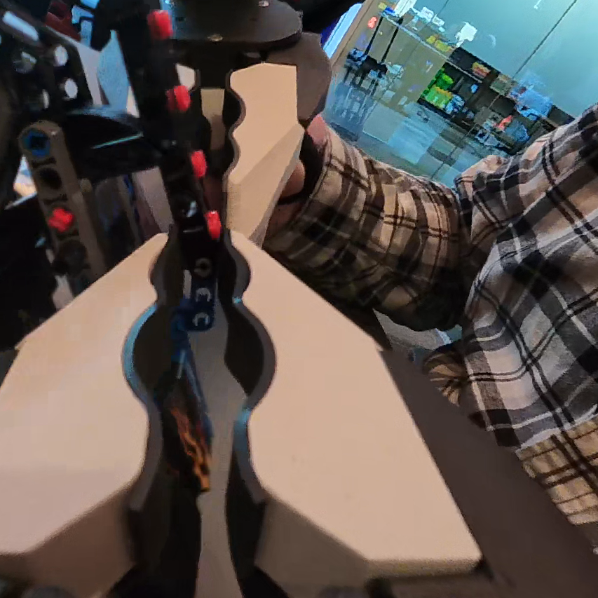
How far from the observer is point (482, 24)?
335.2 cm

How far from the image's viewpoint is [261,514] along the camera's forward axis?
7.0 centimetres

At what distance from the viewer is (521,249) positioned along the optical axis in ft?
1.239

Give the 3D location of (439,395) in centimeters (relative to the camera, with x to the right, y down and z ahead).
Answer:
(2.0, 1.5, 9.1)

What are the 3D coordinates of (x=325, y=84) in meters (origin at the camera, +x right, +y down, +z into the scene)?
(0.008, -0.081, 0.218)

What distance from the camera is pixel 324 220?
37.9 cm

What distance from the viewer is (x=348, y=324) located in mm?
103

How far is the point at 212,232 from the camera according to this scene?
13.2cm

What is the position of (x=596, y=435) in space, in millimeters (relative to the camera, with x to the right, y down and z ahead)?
(133, 62, 288)

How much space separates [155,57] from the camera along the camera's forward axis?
112 millimetres

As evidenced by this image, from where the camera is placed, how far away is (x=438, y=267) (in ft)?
1.398

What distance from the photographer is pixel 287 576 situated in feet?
0.236
